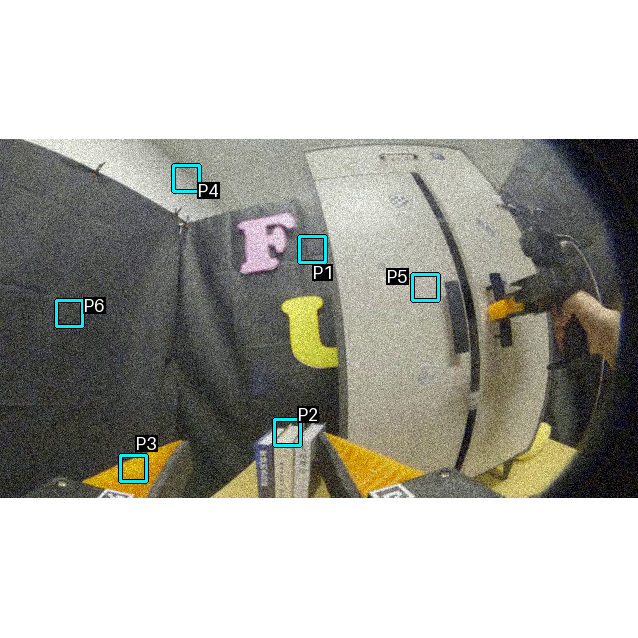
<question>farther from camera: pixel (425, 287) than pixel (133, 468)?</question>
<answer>Yes.</answer>
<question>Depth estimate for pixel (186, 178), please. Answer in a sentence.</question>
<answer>From the viewpoint of this photo, pixel (186, 178) is 173.1 cm away.</answer>
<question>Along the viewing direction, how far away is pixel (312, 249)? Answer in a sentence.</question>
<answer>The camera is separated from pixel (312, 249) by 106.3 cm.</answer>
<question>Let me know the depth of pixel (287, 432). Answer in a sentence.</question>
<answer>Pixel (287, 432) has a depth from the camera of 58.0 cm.</answer>
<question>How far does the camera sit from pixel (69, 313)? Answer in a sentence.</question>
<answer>The depth of pixel (69, 313) is 45.9 cm.</answer>
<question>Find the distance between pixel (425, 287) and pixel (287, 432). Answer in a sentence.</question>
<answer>From pixel (425, 287) to pixel (287, 432) it is 50.5 cm.</answer>
